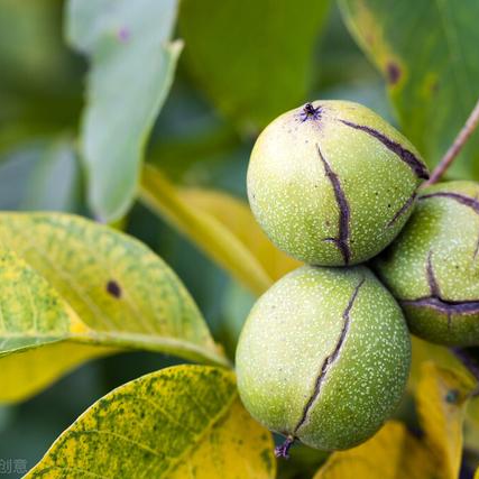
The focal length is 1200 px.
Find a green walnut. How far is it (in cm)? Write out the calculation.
Location: (323, 356)
Edge pixels: (283, 454), (352, 268)
Apparent size = √((352 - 283)² + (454 - 268)²) = 198 px
Real size ≈ 4.8 cm
Depth = focal length · real size / apparent size = 1200 · 4.8 / 198 = 29.1 cm
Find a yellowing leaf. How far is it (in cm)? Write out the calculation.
Location: (219, 230)
Edge pixels: (143, 175), (283, 275)
Apparent size = √((283 - 143)² + (275 - 175)²) = 172 px
Real size ≈ 5.3 cm
Depth = focal length · real size / apparent size = 1200 · 5.3 / 172 = 37.0 cm
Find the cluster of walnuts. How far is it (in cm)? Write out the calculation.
Location: (370, 273)
Edge pixels: (283, 454), (414, 148)
Apparent size = √((414 - 283)² + (454 - 148)²) = 333 px
Real size ≈ 8.2 cm
Depth = focal length · real size / apparent size = 1200 · 8.2 / 333 = 29.5 cm
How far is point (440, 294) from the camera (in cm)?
30.4
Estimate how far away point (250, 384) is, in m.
0.295
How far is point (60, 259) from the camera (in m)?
0.340
